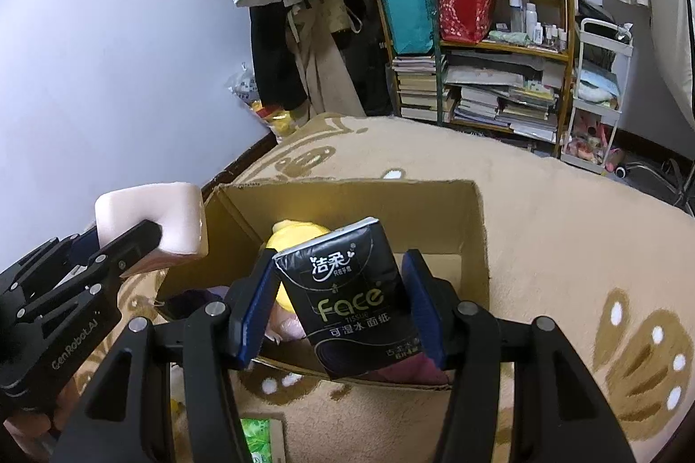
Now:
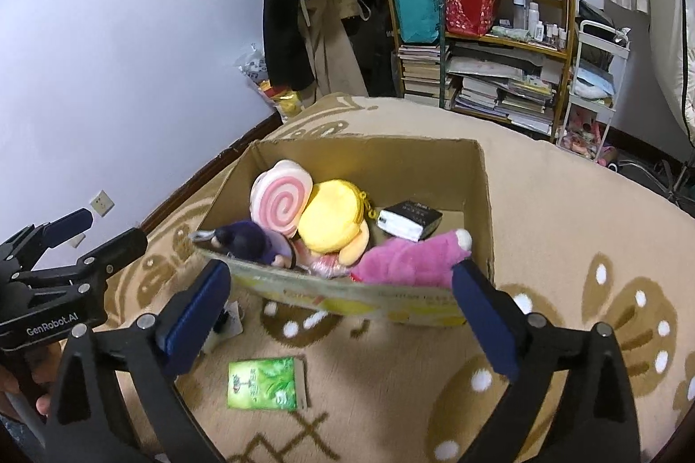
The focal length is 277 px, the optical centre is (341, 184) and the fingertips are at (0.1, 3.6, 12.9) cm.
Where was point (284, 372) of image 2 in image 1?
[259, 434]
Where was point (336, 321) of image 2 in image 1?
[315, 381]
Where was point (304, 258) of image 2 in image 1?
[275, 316]
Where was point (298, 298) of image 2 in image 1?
[271, 359]
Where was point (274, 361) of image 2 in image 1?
[250, 421]
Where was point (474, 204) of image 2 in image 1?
[471, 249]
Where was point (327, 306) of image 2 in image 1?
[304, 367]
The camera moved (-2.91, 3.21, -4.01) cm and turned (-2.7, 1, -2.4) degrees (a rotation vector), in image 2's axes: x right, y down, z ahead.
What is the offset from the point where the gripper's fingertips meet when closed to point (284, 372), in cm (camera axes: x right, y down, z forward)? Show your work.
Same point in image 1: (259, 434)
Lens distortion: too large to triangulate
Estimated depth ≈ 20.3 cm
Right of the camera ≈ -5.2 cm
Down from the camera ≈ 16.9 cm
Offset = (right, down, depth) − fingertips = (-5.2, 16.9, 20.3) − (0.1, 3.6, 12.9) = (-5.3, 13.3, 7.4) cm
Would closing now pinch that exact spot? no
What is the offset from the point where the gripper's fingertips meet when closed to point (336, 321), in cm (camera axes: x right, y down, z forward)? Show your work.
Same point in image 1: (315, 381)
Lens distortion: too large to triangulate
Estimated depth ≈ 25.9 cm
Right of the camera ≈ -0.6 cm
Down from the camera ≈ 14.1 cm
Offset = (right, down, depth) − fingertips = (-0.6, 14.1, 25.9) − (0.1, 3.6, 12.9) = (-0.7, 10.5, 13.0) cm
Would closing now pinch that exact spot? no
